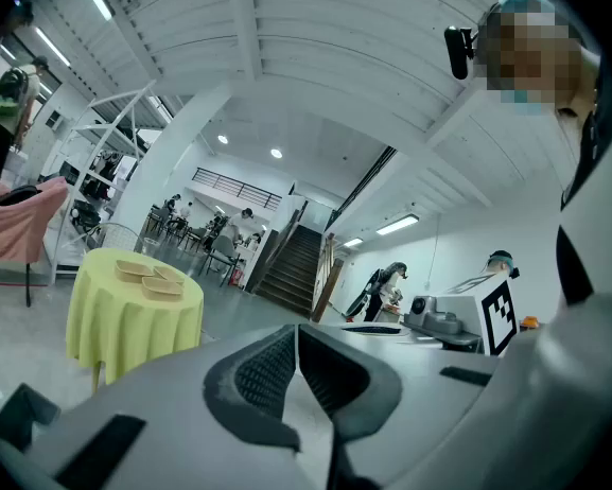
Operator: Compute the norm of the vector from the surface at (408, 219) to the surface at (212, 282). Give it in metres. Roughly is fine. Number only.
Robot: 3.5
Operator: what is distance of the containers at (161, 289) to the camera
Give it in metres. Roughly is fine. Number only. (Use "can't see it" if it's out of view.)
Robot: 0.5
Operator: From this vantage point, how far off is the surface at (388, 189)? Give it in metres. Roughly is fine. Number only.
Robot: 2.3
